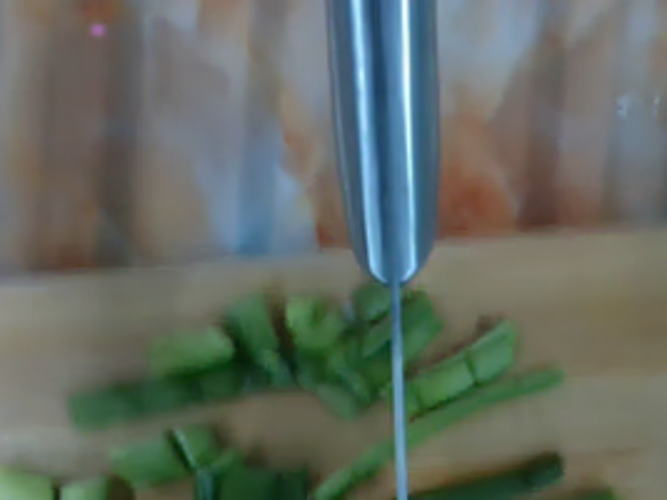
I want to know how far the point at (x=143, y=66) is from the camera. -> 32.7 cm.
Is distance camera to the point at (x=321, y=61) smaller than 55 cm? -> Yes.
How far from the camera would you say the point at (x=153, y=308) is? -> 30.7 cm.
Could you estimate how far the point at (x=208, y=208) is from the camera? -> 32.4 cm.
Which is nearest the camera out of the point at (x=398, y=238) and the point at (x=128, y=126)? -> The point at (x=398, y=238).
